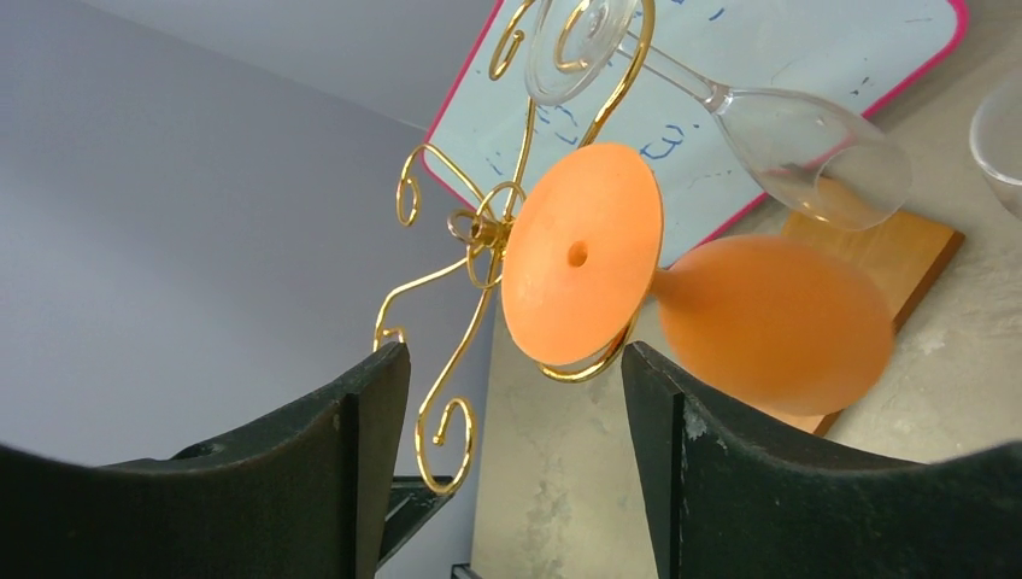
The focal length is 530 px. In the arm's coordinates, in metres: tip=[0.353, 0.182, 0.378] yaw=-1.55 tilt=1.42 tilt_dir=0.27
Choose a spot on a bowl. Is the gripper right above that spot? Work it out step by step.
Bowl: at (773, 320)
Spot straight below the gripper: (574, 362)
Error right in the image: about 0.018 m
Error up in the image: about 0.025 m
Image right, in the arm's axes = (cos(yaw), sin(yaw)) = (cos(-1.55), sin(-1.55)) = (0.021, -1.000)
Image up, in the arm's axes = (-sin(yaw), cos(yaw)) = (1.000, 0.021)
Move = error right * image right + error up * image up = 0.018 * (0.021, -1.000) + 0.025 * (1.000, 0.021) = (0.025, -0.017) m
New position = tip + move = (0.353, 0.182) + (0.025, -0.017) = (0.378, 0.165) m
Length of the move = sqrt(0.025^2 + (-0.017)^2) = 0.030 m
Lined up (within 0.02 m)? 0.030 >= 0.02, so no
